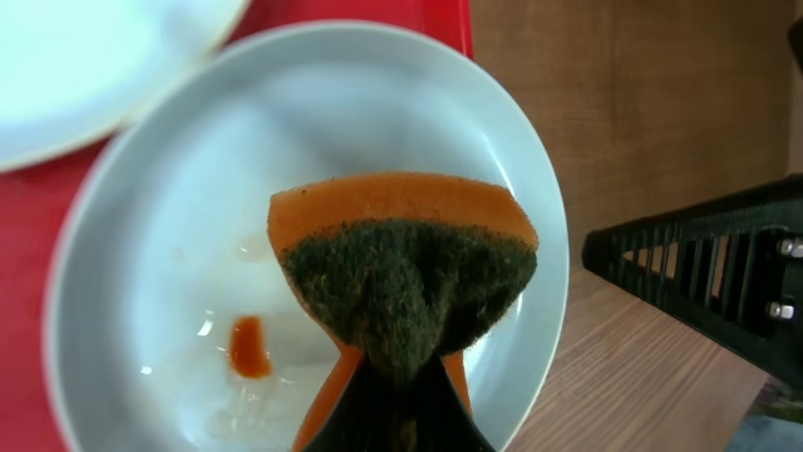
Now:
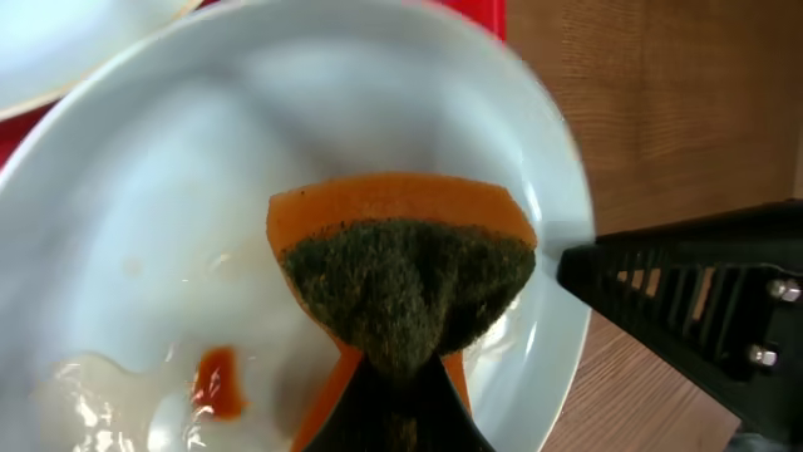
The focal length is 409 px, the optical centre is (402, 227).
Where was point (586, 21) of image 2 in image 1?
[555, 31]
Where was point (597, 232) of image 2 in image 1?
[580, 221]
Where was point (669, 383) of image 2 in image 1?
[668, 363]
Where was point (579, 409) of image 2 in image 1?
[574, 388]
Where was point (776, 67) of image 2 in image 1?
[754, 58]
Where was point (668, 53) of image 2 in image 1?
[639, 53]
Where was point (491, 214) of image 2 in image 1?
on the gripper
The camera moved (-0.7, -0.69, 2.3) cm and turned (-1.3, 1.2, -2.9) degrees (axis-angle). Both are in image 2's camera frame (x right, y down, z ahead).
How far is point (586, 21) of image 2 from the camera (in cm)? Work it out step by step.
Same point in image 1: (555, 31)
Lens distortion: small
Without the rotation = (555, 31) rotated by (1.3, -1.2, 2.9) degrees = (557, 29)
Parallax in x = 557 - 586 = -29 px
Pixels from centre = 557 - 402 = 155 px
Depth = (focal length × move right - pixels from centre × move ahead) / parallax = (409 × (-0.7) - 155 × 2.3) / (-29) = (-286.3 - 356.5) / (-29) = -642.8 / (-29) = 22.2 cm
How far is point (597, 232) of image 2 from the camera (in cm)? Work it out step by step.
Same point in image 1: (580, 221)
Lens distortion: small
Without the rotation = (580, 221) rotated by (1.3, -1.2, 2.9) degrees = (570, 221)
Parallax in x = 570 - 597 = -27 px
Pixels from centre = 570 - 402 = 168 px
Depth = (focal length × move right - pixels from centre × move ahead) / parallax = (409 × (-0.7) - 168 × 2.3) / (-27) = (-286.3 - 386.4) / (-27) = -672.7 / (-27) = 24.9 cm
